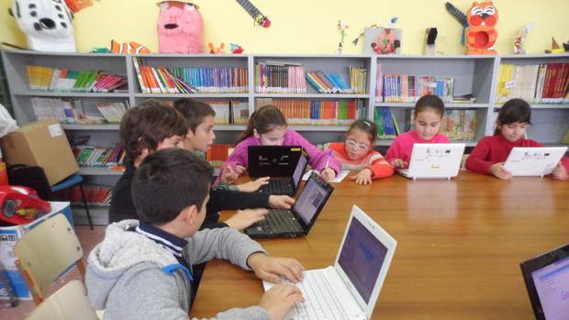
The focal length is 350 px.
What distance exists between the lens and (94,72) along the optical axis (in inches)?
124

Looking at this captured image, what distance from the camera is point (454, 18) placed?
3.16 meters

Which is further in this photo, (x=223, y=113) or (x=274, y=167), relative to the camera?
(x=223, y=113)

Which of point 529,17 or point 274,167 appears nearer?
point 274,167

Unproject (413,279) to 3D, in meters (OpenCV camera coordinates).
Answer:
(0.34, 0.32, 0.93)

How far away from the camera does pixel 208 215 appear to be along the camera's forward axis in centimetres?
141

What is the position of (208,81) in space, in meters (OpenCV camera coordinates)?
(-0.68, -0.71, 3.13)

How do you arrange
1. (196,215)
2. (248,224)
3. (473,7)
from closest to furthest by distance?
(196,215) → (248,224) → (473,7)

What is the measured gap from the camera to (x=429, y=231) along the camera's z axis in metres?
1.22

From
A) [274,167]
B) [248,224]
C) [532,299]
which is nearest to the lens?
[532,299]

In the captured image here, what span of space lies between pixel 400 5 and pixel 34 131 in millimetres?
3239

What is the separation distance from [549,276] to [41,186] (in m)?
3.04

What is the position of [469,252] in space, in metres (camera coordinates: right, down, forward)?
(0.57, 0.28, 1.07)

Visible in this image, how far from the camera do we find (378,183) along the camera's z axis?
1.78 meters

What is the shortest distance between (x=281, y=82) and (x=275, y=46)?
1.25 feet

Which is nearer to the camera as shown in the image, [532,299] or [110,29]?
[532,299]

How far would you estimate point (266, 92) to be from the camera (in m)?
3.10

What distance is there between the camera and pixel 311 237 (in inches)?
45.8

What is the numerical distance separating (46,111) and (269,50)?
2123 mm

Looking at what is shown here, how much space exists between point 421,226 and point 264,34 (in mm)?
2477

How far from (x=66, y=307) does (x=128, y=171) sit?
510 millimetres

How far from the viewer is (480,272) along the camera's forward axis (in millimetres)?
959

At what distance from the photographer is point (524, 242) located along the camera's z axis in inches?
45.1
